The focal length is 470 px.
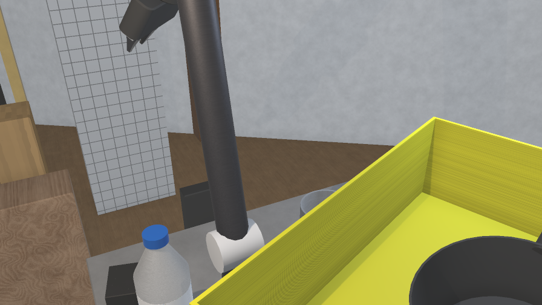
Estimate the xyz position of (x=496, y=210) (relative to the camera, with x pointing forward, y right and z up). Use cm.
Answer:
(87.0, 41.7, -10.7)

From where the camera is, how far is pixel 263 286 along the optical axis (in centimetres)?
59.2

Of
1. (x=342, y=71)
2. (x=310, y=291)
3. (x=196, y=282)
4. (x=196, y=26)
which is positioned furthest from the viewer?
(x=342, y=71)

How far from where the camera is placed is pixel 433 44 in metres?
2.70

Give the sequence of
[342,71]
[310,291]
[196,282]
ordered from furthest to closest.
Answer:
1. [342,71]
2. [196,282]
3. [310,291]

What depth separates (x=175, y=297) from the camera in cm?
56.4

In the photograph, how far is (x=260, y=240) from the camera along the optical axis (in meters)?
0.58

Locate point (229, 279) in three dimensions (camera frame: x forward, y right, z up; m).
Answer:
(0.530, -0.047, -0.144)

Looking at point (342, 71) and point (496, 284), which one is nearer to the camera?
point (496, 284)

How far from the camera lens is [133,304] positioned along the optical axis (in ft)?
2.17

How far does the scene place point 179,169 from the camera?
281.4cm

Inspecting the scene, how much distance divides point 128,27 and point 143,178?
6.095ft

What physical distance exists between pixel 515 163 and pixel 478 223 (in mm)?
133

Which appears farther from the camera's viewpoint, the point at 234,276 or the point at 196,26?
the point at 234,276

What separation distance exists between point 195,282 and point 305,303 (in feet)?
0.59

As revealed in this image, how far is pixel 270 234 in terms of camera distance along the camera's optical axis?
0.86 m

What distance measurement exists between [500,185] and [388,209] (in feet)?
0.68

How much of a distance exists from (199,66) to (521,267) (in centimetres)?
47.0

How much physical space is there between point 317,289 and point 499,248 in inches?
10.55

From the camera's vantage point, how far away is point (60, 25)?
1.96m

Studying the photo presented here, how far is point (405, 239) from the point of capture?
0.83 metres

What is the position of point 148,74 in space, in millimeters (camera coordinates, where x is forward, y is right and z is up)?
(2214, -577, 366)
